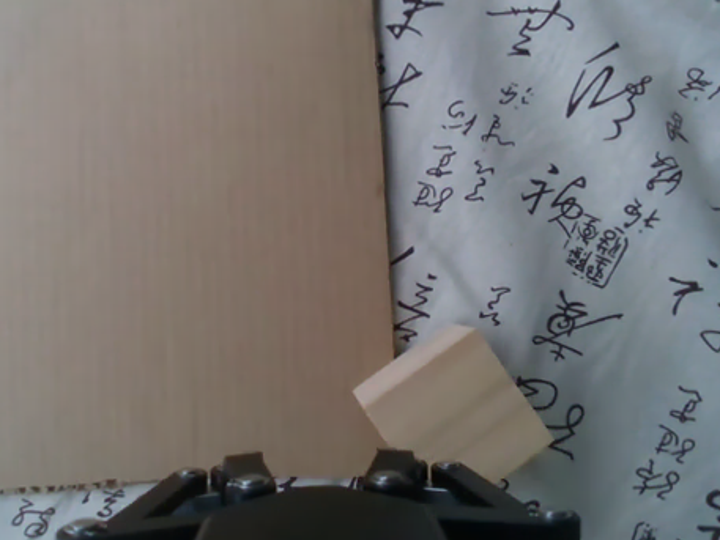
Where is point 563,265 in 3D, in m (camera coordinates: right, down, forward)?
(0.104, -0.002, 0.371)

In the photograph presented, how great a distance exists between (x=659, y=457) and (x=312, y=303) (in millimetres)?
190

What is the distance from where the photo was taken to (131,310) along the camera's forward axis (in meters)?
0.36

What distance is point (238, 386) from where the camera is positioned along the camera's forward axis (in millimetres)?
363

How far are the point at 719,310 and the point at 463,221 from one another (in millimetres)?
131

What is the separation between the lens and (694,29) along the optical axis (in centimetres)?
36.7

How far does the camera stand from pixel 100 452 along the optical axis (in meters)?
0.36

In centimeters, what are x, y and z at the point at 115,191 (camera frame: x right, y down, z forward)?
(-12.8, -4.1, 36.9)

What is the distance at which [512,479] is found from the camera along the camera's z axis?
36.5 centimetres

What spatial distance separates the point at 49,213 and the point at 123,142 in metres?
0.05

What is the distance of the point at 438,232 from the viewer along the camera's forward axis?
14.69 inches

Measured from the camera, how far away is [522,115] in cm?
37.7

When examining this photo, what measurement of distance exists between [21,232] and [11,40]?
10.5 centimetres

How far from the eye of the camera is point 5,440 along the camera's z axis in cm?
36.2

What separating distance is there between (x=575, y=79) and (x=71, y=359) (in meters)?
0.30

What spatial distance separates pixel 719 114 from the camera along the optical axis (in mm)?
374

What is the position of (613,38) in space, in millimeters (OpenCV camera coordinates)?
(129, -118, 369)

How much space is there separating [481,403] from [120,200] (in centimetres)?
21.0
